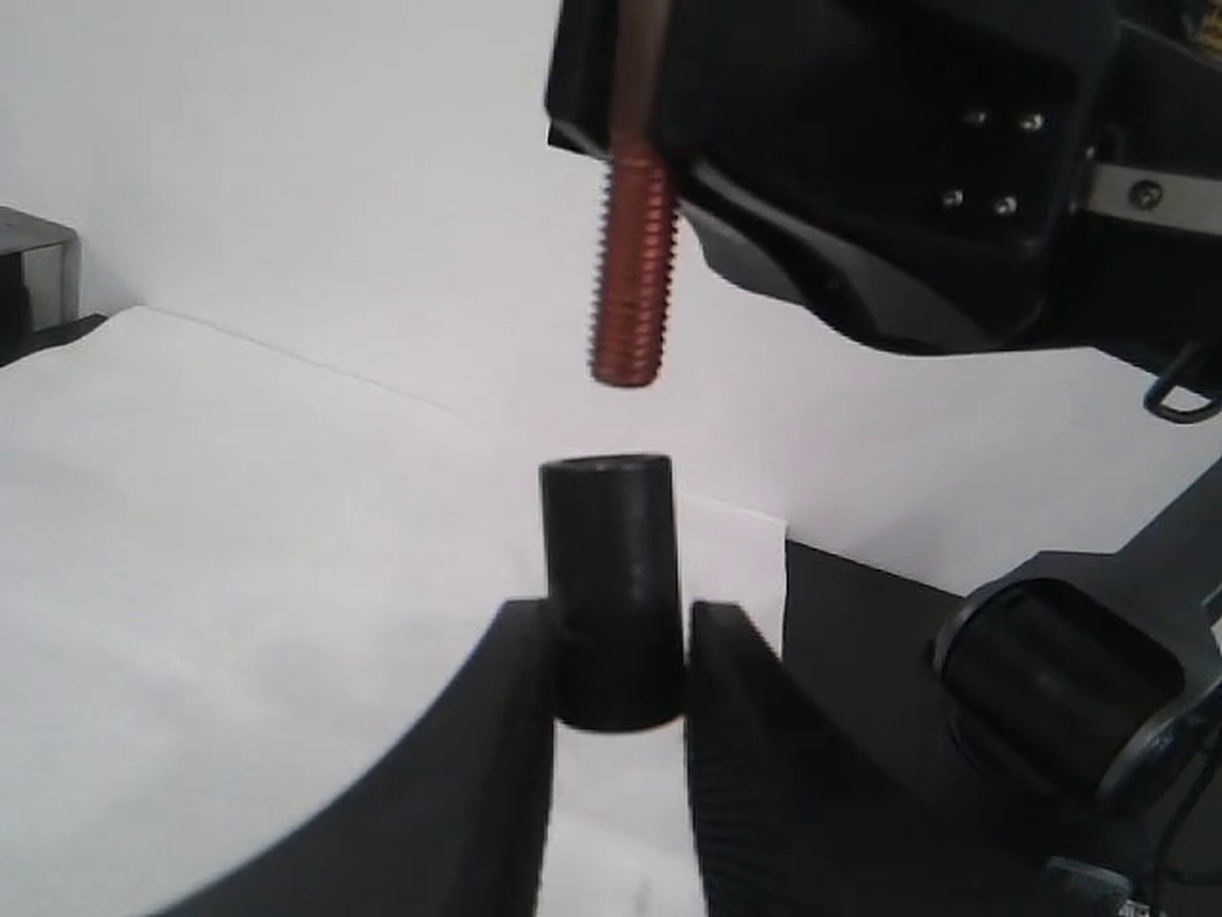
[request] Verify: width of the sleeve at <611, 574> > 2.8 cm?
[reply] no
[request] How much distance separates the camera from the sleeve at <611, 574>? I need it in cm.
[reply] about 11.5 cm
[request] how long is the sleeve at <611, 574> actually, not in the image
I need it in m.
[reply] about 0.033 m
